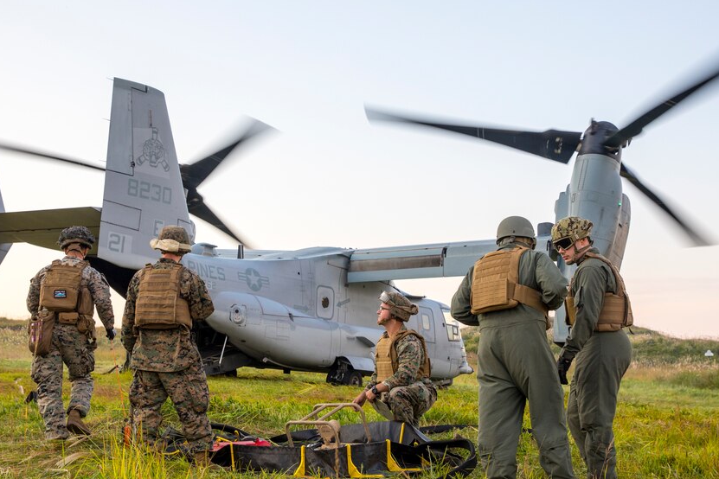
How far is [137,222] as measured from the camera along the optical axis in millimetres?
12873

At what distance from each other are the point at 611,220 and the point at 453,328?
8.22 m

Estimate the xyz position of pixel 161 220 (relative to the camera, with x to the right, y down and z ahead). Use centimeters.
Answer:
(-353, -34, 1318)

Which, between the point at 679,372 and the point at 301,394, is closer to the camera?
the point at 301,394

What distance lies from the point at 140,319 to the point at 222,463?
1.39m

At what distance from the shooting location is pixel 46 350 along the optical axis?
23.0 ft

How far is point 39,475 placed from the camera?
5029mm

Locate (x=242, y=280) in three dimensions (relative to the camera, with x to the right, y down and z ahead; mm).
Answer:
(-2486, 877, 15749)

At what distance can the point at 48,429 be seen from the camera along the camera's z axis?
6.76m

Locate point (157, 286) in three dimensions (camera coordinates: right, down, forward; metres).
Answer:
(-1.70, 0.40, 6.22)

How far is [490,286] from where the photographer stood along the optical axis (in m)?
5.35

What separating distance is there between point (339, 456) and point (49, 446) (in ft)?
9.35

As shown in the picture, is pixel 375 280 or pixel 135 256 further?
pixel 375 280

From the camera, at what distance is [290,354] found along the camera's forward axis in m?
16.0

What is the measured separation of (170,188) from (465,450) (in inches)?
339

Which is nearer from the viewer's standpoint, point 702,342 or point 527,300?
point 527,300

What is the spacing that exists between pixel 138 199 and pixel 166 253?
22.4 feet

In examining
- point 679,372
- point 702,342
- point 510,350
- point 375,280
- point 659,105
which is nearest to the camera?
point 510,350

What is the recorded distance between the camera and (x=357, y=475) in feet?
16.8

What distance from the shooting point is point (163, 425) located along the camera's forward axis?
6624 mm

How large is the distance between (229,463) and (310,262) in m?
11.8

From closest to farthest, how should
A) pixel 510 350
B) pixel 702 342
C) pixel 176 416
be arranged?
1. pixel 510 350
2. pixel 176 416
3. pixel 702 342

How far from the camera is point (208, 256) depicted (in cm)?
1577
